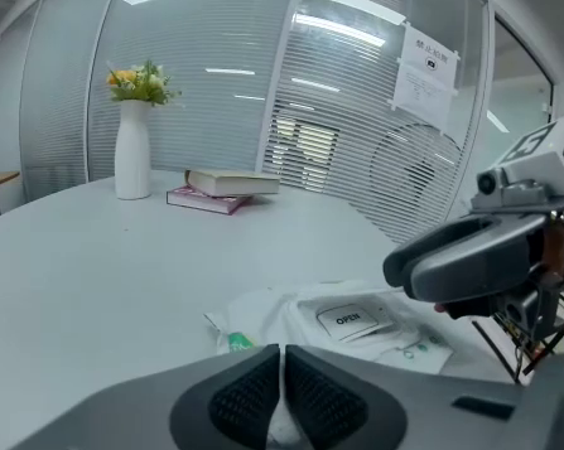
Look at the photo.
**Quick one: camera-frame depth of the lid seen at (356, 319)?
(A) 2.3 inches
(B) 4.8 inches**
B

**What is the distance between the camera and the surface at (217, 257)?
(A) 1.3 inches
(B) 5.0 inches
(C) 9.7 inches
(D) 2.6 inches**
C

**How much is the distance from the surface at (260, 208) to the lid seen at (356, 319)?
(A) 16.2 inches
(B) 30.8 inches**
A

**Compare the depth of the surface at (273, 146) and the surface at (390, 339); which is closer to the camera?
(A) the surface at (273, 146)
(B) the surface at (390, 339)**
B

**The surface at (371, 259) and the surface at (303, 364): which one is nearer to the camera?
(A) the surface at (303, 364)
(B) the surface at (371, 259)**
A

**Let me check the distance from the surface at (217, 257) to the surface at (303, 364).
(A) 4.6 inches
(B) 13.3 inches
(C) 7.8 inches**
C

